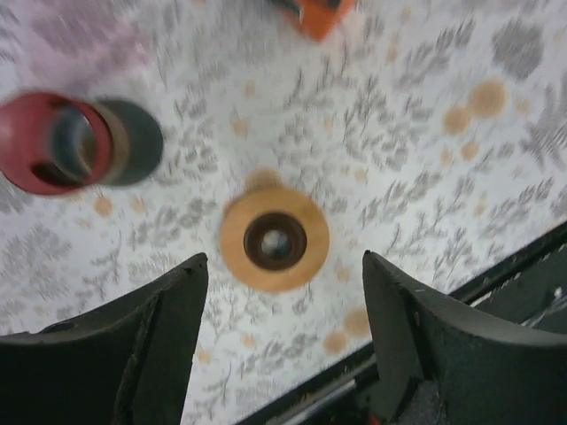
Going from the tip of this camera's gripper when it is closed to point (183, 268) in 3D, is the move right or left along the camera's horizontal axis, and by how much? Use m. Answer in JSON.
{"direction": "left", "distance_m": 0.034}

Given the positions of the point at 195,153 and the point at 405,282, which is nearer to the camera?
the point at 405,282

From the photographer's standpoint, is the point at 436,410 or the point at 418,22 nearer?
the point at 436,410

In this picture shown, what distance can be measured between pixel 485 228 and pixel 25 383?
0.450m

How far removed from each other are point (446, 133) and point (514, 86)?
90 millimetres

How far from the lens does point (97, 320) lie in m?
0.076

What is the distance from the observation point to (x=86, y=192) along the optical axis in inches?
14.50

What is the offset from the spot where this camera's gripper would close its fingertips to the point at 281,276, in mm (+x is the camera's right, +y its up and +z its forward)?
(-6, -51, 240)

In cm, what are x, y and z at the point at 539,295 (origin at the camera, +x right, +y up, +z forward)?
(31.2, -10.2, 42.7)

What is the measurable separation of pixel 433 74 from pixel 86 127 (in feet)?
1.114

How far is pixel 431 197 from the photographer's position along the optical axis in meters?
0.396

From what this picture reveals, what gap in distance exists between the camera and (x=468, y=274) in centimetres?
41.9

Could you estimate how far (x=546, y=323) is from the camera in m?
0.432

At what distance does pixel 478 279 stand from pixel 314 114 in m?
0.281

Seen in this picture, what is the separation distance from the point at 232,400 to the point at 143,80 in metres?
0.387

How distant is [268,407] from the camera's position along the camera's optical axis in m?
0.437

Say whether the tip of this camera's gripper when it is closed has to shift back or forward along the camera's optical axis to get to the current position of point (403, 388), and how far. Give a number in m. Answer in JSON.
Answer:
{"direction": "back", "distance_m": 0.056}

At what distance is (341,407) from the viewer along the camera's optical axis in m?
0.429

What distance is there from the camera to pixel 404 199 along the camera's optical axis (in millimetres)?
395

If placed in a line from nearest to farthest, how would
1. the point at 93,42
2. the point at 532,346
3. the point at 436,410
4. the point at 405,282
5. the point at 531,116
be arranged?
the point at 532,346
the point at 436,410
the point at 405,282
the point at 93,42
the point at 531,116

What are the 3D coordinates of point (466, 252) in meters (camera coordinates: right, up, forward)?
(0.213, -0.047, 0.413)

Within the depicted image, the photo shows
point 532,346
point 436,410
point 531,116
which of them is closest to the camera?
point 532,346

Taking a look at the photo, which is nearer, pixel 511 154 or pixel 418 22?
pixel 418 22

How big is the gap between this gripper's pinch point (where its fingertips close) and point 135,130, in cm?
22.9

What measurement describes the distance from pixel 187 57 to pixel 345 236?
0.254 metres

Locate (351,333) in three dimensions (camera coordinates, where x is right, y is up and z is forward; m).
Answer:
(0.076, -0.147, 0.424)

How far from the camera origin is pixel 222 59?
0.352m
